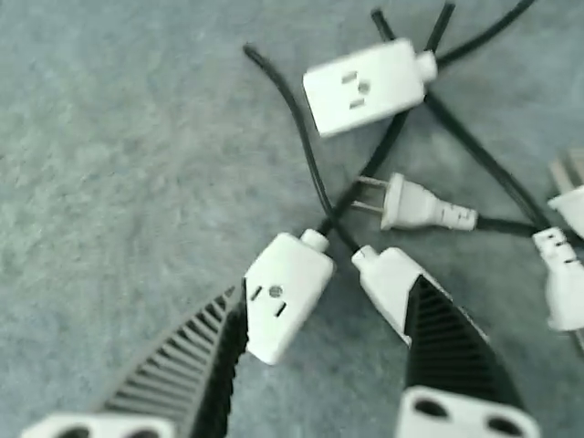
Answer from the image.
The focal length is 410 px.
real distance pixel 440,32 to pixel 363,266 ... 12.4 cm
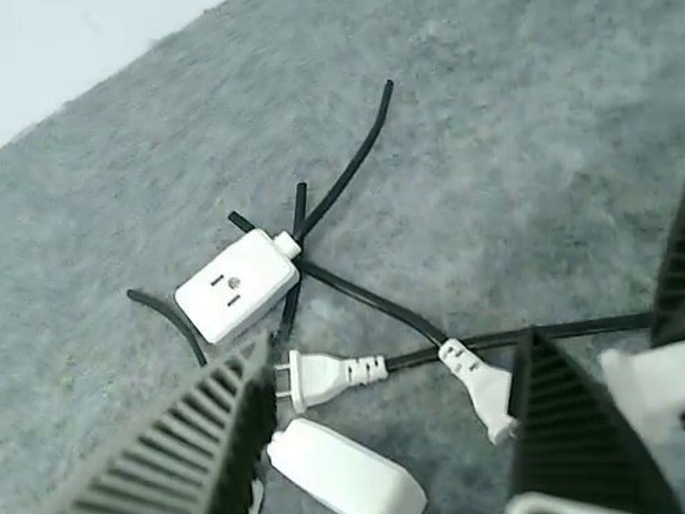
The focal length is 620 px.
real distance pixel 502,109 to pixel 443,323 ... 12.2 cm
